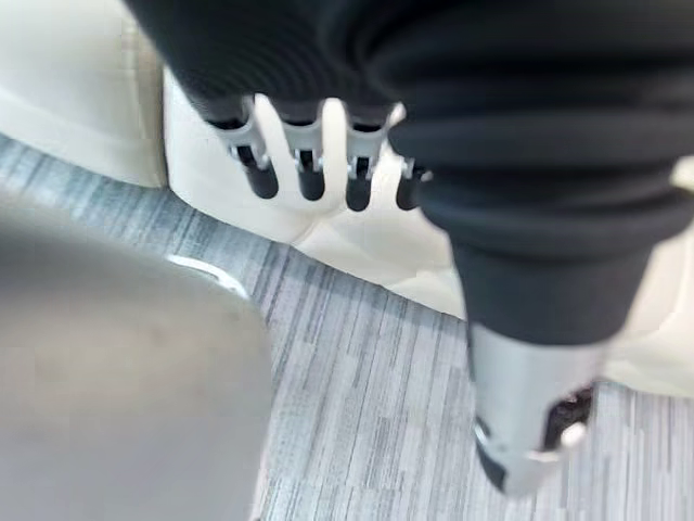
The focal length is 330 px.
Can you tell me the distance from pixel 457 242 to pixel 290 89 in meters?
0.051

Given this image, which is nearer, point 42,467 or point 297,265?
point 42,467

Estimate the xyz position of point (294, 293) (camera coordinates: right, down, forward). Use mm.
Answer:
(-122, 46, 653)

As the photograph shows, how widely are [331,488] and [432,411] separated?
0.272m

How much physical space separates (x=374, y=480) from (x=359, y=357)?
0.247 m

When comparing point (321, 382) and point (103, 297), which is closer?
point (103, 297)

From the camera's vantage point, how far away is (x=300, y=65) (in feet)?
0.215

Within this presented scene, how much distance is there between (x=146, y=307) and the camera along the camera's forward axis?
0.129 metres

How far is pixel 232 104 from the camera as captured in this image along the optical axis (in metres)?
0.114

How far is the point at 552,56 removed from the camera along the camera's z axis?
0.042 metres

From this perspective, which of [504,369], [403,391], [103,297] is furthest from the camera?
[403,391]

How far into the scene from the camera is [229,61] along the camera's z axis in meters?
0.067

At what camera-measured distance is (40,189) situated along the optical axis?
51.3cm

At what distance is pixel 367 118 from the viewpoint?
0.430 ft

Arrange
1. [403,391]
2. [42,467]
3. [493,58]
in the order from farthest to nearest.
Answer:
[403,391] → [42,467] → [493,58]

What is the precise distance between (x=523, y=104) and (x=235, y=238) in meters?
0.629

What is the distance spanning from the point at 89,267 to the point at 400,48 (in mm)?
124

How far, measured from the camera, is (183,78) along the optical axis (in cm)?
7.9

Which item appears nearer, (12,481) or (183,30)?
(183,30)

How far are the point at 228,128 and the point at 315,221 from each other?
32.4cm

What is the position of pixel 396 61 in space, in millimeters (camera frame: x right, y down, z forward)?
(6, -32, 51)

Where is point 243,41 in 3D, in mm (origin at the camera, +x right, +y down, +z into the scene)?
(-21, -43, 61)

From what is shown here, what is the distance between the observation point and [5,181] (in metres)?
0.494
